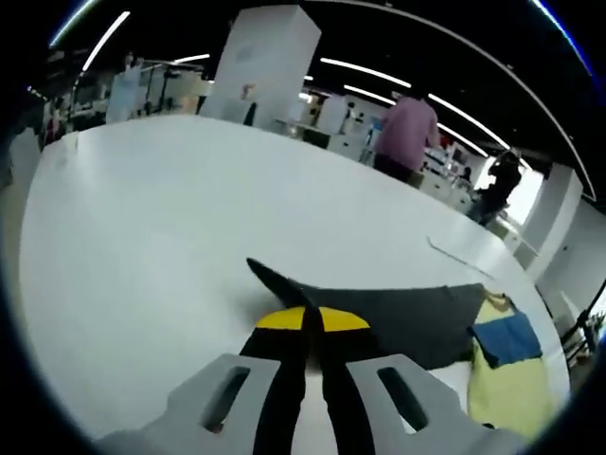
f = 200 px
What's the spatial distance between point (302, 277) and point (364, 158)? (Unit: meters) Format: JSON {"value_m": 2.246}
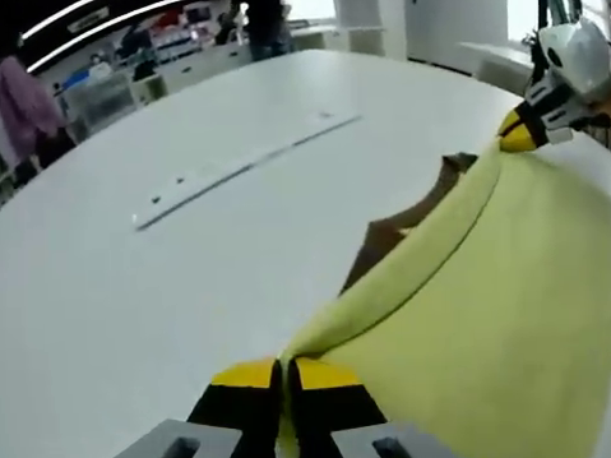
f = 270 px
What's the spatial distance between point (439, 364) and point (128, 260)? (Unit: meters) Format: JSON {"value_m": 0.227}
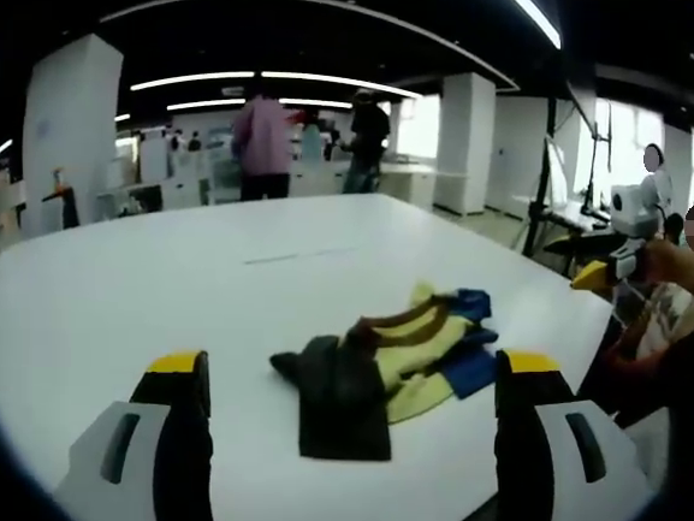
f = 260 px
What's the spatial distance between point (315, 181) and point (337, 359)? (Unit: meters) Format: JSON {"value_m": 2.371}
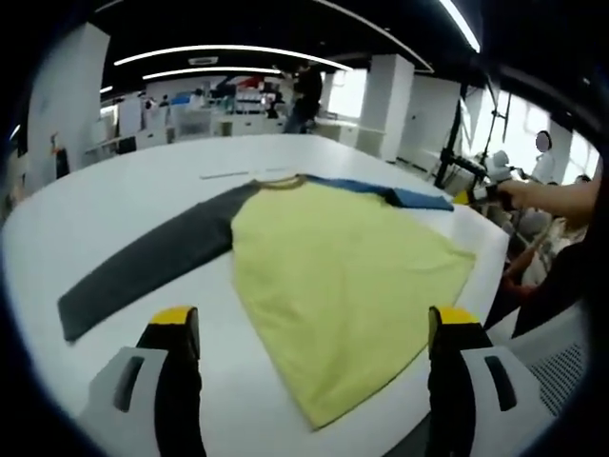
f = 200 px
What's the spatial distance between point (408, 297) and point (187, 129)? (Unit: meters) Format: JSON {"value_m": 2.441}
